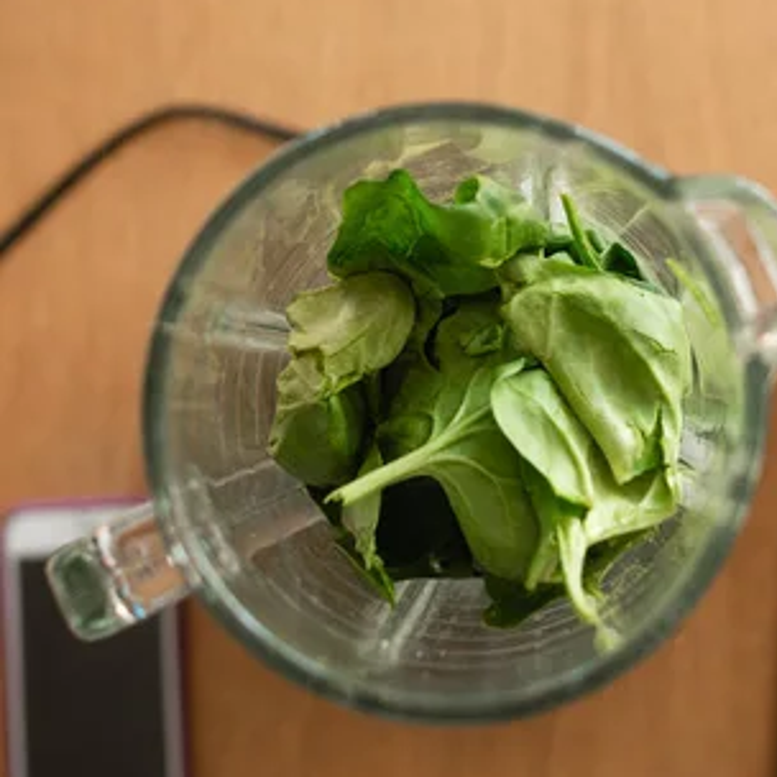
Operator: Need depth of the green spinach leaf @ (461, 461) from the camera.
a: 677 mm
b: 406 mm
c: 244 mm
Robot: a
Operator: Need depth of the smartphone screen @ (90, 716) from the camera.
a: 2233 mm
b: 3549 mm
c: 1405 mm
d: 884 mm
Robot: d
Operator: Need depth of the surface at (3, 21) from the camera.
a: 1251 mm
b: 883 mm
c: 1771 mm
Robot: b
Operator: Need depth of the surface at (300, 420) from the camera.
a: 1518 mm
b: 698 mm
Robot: b
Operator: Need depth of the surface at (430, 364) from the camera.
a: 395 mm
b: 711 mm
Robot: b
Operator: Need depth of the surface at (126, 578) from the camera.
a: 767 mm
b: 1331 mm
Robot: a
